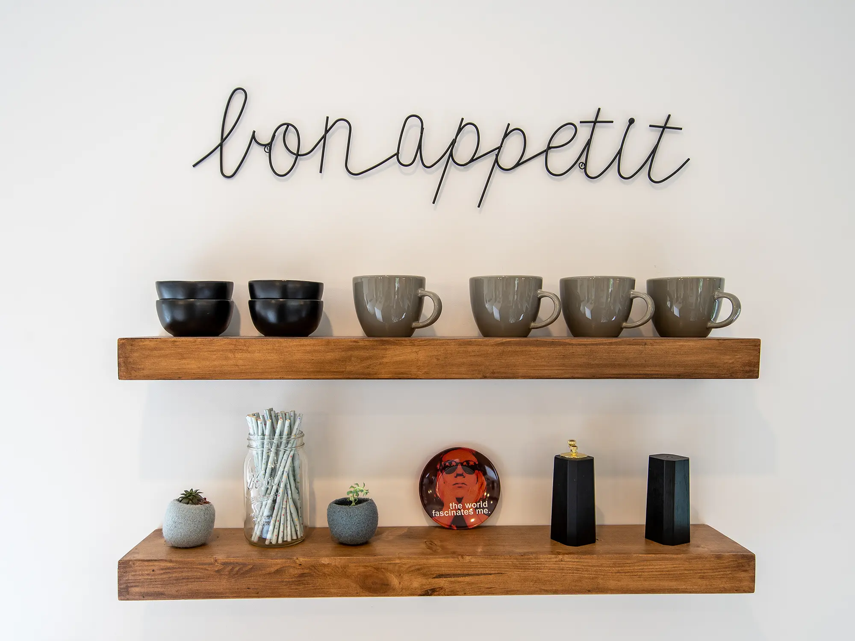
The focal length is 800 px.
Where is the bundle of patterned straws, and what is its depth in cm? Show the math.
Position in the image: (275, 476)
Edge pixels: (272, 407), (278, 542)
Apparent size = sqrt((278 - 272)^2 + (542 - 407)^2) = 135 px
Actual size: about 19.7 cm
Depth = focal length * actual size / apparent size = 800 * 19.7 / 135 = 116.7 cm
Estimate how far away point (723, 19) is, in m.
1.255
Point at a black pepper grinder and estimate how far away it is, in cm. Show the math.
Position in the image: (573, 498)
Edge pixels: (572, 440), (573, 545)
Apparent size = sqrt((573 - 572)^2 + (545 - 440)^2) = 105 px
Actual size: about 15.4 cm
Depth = focal length * actual size / apparent size = 800 * 15.4 / 105 = 117.3 cm
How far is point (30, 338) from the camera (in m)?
1.217
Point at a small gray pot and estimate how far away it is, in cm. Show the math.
Position in the image: (187, 524)
Edge pixels: (163, 530), (213, 518)
Apparent size = sqrt((213 - 163)^2 + (530 - 518)^2) = 51 px
Actual size: about 7.3 cm
Depth = focal length * actual size / apparent size = 800 * 7.3 / 51 = 114.5 cm
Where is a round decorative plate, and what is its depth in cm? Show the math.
Position in the image: (459, 488)
Edge pixels: (459, 447), (459, 529)
Apparent size = 529 - 447 = 82 px
Actual size: about 12.7 cm
Depth = focal length * actual size / apparent size = 800 * 12.7 / 82 = 123.9 cm
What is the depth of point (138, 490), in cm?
122.9
